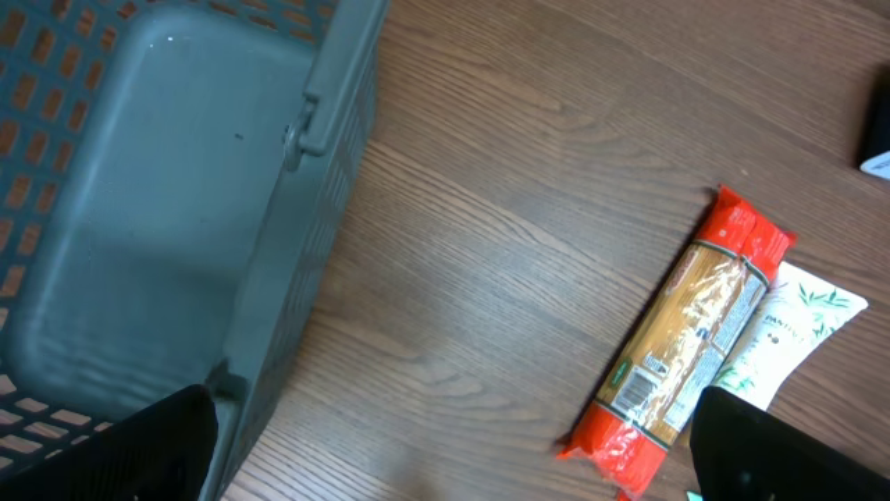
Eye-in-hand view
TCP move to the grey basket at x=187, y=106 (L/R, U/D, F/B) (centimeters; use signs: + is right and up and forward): [-24.2, +1.1, +36.1]
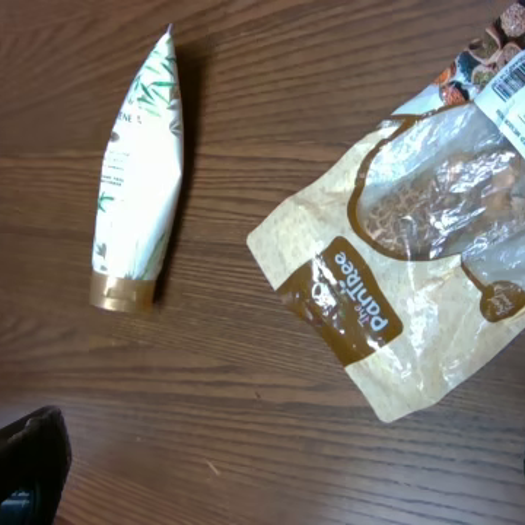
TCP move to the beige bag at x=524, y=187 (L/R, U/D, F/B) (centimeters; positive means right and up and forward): [+11.7, +0.5, +16.4]
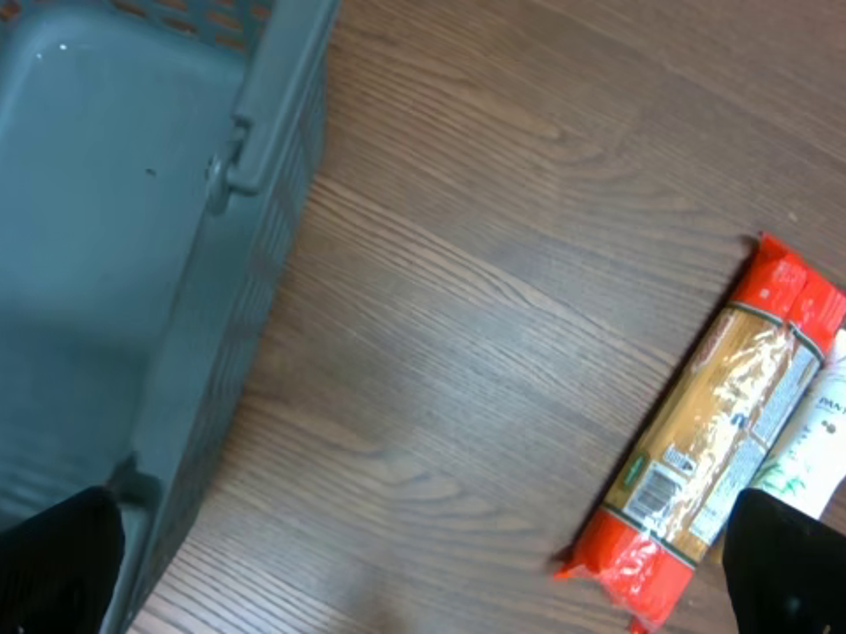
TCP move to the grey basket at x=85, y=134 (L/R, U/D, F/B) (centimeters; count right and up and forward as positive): [-24.1, +1.1, +36.0]
